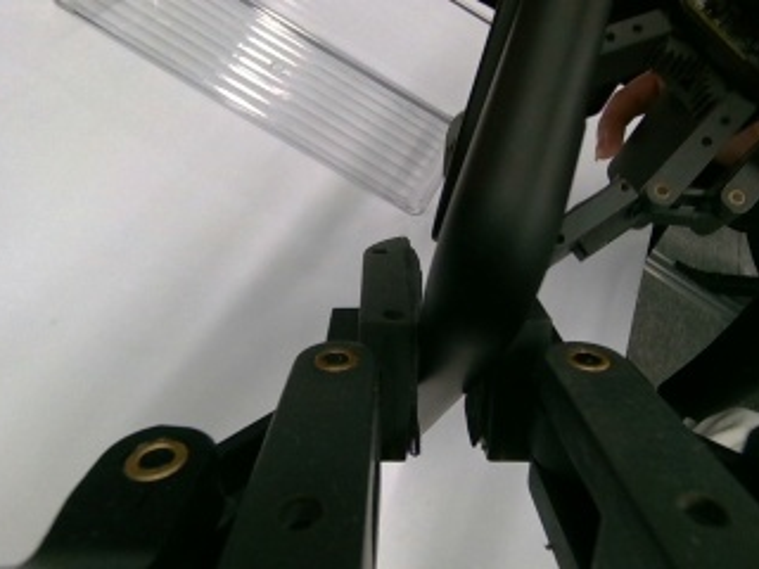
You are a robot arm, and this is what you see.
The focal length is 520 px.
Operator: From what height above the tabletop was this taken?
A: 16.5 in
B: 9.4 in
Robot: B
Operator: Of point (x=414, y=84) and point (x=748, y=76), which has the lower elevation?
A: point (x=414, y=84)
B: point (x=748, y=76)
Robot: A
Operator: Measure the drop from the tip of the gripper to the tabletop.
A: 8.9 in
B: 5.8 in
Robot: B
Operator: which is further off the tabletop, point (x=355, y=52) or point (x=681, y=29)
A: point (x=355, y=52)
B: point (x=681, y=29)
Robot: B
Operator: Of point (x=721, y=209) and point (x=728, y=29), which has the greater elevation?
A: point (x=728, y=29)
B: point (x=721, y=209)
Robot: A
